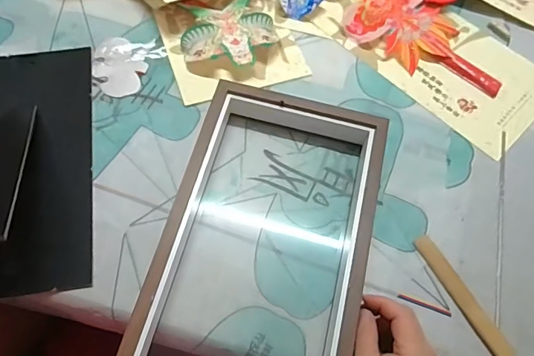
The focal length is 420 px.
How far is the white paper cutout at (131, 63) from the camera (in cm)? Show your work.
Endpoints: (93, 56), (166, 56)
Physical size ≈ 9.6 cm
Size in the image = 166 - 93 = 73 px
Distance = focal length × physical size / size in the image = 420 × 9.6 / 73 = 55.2 cm
